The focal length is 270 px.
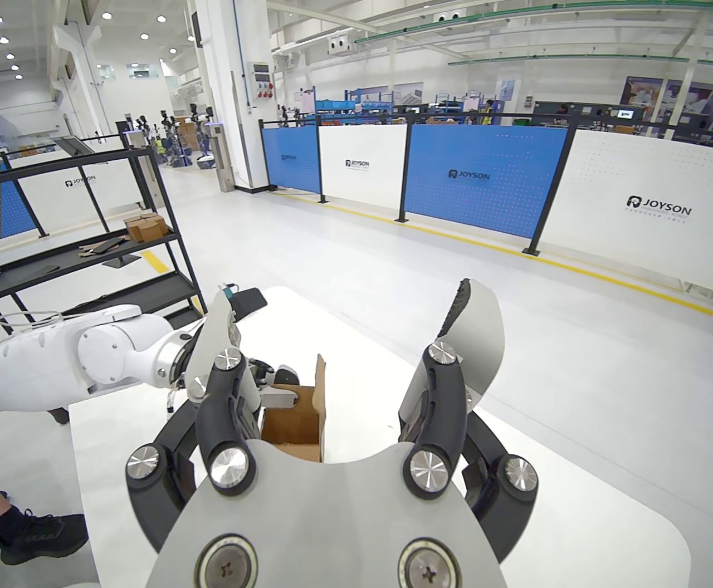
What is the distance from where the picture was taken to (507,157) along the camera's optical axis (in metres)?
2.208

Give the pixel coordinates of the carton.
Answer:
[292,413]

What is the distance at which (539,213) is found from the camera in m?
2.186

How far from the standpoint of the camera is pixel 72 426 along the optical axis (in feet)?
1.623

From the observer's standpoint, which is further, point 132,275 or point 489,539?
point 132,275

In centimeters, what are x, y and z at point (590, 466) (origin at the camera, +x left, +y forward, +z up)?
(-99.2, 91.6, -68.1)

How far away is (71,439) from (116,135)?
4.268 meters

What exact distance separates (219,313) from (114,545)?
1.568 feet

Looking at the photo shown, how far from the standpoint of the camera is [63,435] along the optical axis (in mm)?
1122

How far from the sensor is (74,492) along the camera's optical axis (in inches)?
36.38

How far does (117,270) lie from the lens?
7.983 feet

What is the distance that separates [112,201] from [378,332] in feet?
13.369

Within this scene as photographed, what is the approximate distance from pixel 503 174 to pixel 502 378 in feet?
6.238

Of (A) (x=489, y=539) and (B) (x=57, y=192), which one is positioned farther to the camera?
(B) (x=57, y=192)

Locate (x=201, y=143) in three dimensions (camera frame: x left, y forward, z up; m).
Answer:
(2.393, 4.796, 2.615)

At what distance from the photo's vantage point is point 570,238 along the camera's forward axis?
2088 mm

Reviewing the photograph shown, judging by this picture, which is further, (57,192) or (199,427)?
(57,192)

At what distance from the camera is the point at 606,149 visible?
171.3 cm
